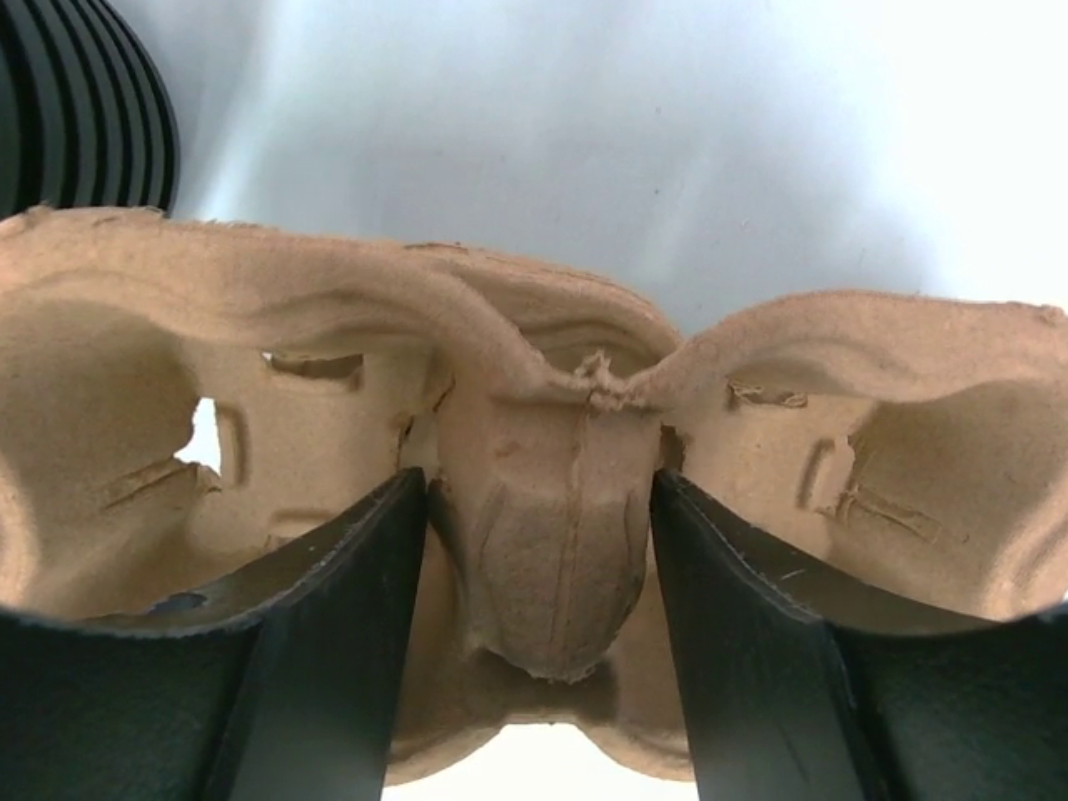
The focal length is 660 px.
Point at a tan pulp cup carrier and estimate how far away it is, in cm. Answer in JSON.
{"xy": [885, 429], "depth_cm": 14.9}
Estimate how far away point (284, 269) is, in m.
0.093
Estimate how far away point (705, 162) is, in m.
0.194
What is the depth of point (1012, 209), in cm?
20.9
